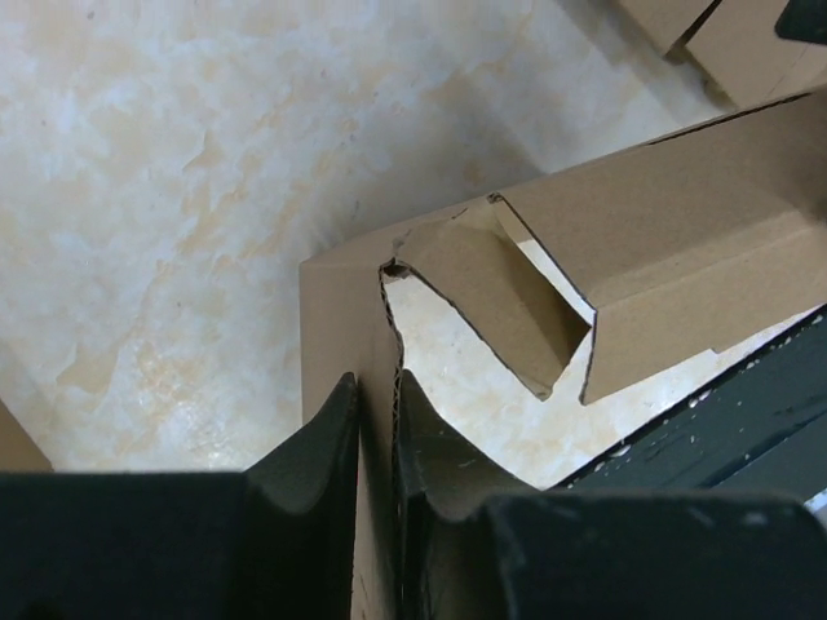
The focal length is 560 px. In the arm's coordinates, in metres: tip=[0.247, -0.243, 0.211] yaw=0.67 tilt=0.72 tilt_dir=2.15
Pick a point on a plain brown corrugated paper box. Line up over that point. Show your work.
Plain brown corrugated paper box: pixel (682, 233)
Spot straight below the gripper: (378, 382)
Gap right in the picture ≈ 0.058 m
Gap up in the picture ≈ 0.039 m
Picture right, in the arm's axes = (cos(yaw), sin(yaw)) = (cos(0.67), sin(0.67)) = (0.784, 0.621)
Picture up, in the arm's axes = (-sin(yaw), cos(yaw)) = (-0.621, 0.784)
Move = gap right × picture right + gap up × picture up = 0.058 × (0.784, 0.621) + 0.039 × (-0.621, 0.784) = (0.021, 0.067) m
New position = tip + move = (0.247, -0.243) + (0.021, 0.067) = (0.268, -0.176) m
Distance to move = √(0.021² + 0.067²) = 0.070 m
Lined up already (within 0.02 m)? 0.070 ≥ 0.02, so no
